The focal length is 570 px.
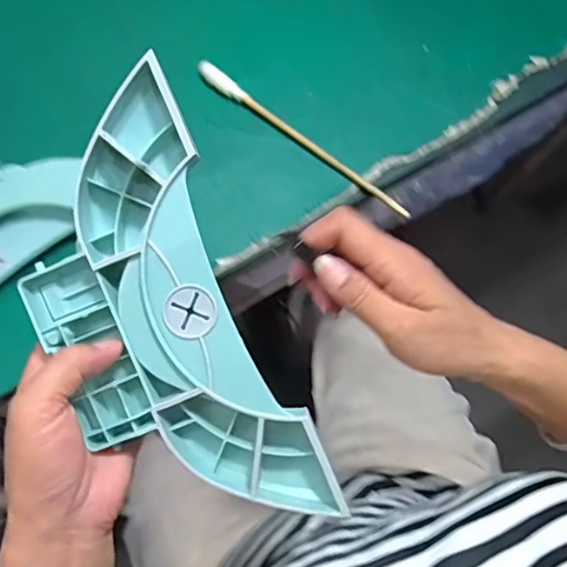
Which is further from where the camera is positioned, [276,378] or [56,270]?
[276,378]

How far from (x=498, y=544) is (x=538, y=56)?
0.442 metres

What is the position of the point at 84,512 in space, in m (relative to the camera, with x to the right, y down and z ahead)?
(-0.101, 0.116, 0.288)

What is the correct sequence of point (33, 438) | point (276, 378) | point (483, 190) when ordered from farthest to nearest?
point (483, 190)
point (276, 378)
point (33, 438)

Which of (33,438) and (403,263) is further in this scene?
(403,263)

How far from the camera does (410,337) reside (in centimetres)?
30.7

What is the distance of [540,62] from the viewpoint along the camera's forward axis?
20.37 inches

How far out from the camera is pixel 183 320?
0.995ft

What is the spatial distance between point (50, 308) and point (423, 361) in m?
0.205

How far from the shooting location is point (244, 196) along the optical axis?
463mm

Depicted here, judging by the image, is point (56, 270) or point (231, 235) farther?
point (231, 235)

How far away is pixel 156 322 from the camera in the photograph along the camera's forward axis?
0.302 m

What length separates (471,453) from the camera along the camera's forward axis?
58.9 cm

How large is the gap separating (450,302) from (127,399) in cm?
18.4

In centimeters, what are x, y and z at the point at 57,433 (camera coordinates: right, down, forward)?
(-10.8, 7.2, 27.2)

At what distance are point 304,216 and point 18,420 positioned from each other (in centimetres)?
27.0

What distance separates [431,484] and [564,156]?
113.6 cm

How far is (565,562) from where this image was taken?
237mm

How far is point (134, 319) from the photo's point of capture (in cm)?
30.1

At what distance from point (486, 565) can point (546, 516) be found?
4.0cm

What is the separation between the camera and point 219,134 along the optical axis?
18.75 inches

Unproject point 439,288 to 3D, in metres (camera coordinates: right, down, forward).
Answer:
(0.086, 0.003, 0.313)

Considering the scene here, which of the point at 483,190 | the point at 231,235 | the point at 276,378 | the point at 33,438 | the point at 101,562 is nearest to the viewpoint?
the point at 33,438
